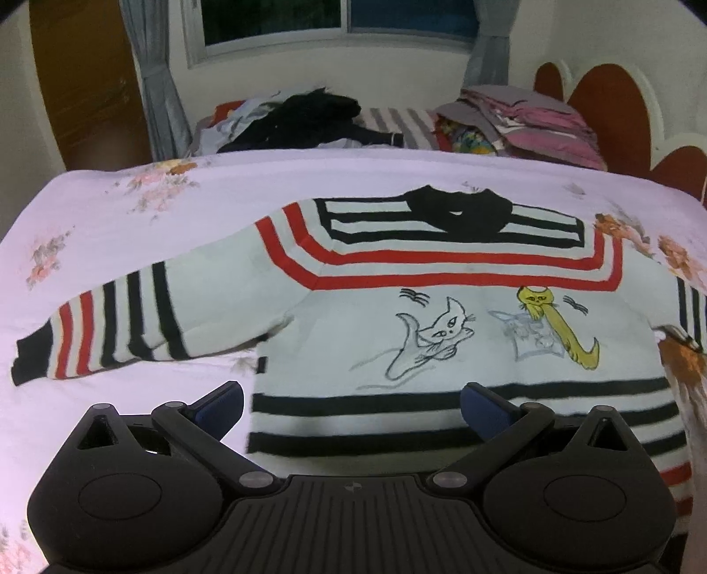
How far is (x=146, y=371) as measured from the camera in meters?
0.27

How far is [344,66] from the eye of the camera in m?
1.44

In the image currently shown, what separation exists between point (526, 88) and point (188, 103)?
200.4 cm

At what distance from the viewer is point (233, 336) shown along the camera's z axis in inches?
11.49

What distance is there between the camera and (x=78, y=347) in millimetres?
269

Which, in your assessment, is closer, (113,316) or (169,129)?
(113,316)

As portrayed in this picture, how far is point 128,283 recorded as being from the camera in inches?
13.09

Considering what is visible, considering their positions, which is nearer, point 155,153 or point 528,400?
point 528,400

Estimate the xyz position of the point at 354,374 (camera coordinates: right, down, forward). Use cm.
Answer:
(0.0, 5.5, 27.0)

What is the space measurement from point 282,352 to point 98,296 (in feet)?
0.85

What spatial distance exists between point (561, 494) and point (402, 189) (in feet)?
1.49

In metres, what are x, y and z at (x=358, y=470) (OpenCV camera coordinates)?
(0.003, 0.117, 0.218)

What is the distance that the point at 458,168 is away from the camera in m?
0.50

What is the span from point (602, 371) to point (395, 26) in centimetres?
189.7

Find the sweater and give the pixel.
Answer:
[442, 309]

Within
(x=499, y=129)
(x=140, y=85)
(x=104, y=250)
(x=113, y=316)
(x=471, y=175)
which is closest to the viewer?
(x=113, y=316)

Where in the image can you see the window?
[340, 17]

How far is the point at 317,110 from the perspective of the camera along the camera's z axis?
3.653ft

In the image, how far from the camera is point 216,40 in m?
1.24
